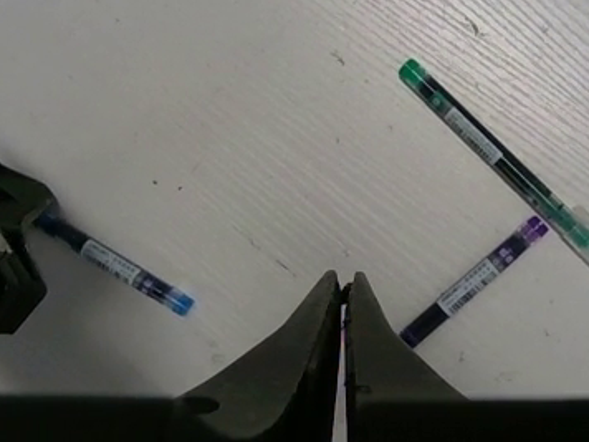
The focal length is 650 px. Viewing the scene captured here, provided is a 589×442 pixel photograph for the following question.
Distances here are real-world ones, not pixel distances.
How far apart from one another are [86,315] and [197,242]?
0.068 m

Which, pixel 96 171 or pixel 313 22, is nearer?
pixel 313 22

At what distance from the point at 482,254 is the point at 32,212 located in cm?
19.6

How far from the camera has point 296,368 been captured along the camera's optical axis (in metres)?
0.092

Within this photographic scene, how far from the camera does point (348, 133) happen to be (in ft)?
0.968

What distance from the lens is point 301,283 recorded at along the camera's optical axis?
305 millimetres

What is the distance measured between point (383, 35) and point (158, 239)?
5.63 inches

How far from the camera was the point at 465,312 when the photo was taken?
0.288 meters

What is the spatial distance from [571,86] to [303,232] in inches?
5.38

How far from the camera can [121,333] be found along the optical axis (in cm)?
32.8

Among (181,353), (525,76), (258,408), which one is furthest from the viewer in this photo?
(181,353)

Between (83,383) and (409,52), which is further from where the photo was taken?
(83,383)

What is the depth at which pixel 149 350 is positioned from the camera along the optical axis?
326 mm

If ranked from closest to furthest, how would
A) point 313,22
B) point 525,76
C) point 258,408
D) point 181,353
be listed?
point 258,408
point 525,76
point 313,22
point 181,353

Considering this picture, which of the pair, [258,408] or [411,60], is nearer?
[258,408]

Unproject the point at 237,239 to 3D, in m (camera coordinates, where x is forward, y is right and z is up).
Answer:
(0.311, -0.026, -0.009)

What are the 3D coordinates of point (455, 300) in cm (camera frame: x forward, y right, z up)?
(28.3, 7.2, -3.5)

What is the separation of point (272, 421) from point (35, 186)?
11.02 inches

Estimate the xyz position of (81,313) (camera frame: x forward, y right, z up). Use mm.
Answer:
(333, -104, -46)

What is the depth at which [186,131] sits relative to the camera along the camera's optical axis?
0.314 metres

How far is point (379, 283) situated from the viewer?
29.6 centimetres

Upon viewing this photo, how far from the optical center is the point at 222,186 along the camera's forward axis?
31.1 centimetres

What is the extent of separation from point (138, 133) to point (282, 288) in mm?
101
